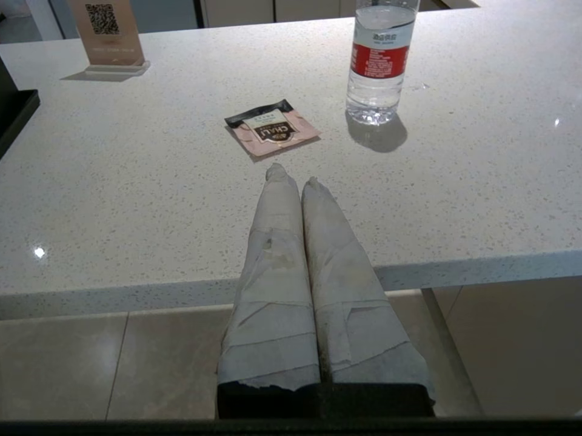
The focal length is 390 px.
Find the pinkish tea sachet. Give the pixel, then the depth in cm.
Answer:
(274, 127), 48.5 cm

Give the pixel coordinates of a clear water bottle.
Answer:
(380, 57)

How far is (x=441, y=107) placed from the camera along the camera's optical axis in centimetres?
51.7

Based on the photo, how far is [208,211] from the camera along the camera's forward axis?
0.385m

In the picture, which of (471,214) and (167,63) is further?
(167,63)

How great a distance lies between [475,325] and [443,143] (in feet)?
2.304

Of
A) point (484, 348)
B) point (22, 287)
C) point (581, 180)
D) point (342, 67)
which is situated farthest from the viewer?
point (484, 348)

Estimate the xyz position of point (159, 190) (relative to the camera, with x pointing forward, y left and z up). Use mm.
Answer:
(408, 141, 30)

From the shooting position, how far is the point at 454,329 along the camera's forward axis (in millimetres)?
1109

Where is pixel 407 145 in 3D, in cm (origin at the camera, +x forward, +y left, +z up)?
(46.1, -13.3, 8.4)

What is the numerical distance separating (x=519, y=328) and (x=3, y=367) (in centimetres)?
141.4

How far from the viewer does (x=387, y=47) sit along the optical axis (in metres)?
0.425

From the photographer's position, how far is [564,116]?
0.501m

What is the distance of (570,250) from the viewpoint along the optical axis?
354 mm

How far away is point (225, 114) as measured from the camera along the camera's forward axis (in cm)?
51.4

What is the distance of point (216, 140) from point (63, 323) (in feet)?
3.686

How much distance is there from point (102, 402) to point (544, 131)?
121.8 cm

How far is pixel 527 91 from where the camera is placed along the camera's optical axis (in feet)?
1.789

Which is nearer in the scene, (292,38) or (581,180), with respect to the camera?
(581,180)
